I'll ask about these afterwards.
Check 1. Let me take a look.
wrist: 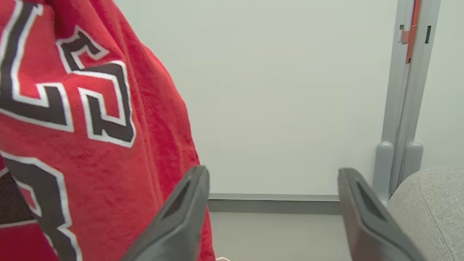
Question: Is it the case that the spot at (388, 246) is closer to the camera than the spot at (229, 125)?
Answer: yes

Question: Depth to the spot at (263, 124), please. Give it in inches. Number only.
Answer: 31.1

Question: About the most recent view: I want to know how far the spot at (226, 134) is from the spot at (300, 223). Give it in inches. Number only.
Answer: 12.3

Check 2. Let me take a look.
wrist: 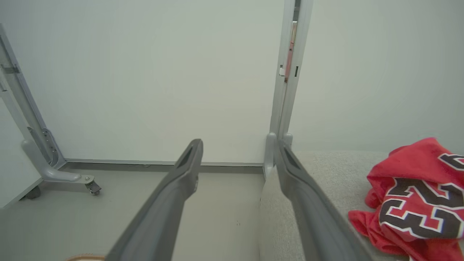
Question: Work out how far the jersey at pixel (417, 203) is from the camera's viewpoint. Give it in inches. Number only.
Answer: 7.5

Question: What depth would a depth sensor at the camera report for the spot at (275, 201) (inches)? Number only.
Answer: 14.0

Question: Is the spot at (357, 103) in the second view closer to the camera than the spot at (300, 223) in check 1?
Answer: yes

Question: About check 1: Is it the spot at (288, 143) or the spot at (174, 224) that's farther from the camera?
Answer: spot at (288, 143)

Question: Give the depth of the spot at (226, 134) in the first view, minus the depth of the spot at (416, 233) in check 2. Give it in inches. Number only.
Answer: 25.6

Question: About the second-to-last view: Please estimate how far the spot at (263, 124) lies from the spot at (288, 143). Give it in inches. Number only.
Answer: 3.1

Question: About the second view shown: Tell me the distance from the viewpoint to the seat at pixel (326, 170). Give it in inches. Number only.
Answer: 13.9

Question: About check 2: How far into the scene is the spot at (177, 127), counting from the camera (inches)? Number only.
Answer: 28.5

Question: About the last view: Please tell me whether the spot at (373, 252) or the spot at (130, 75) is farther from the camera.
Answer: spot at (130, 75)

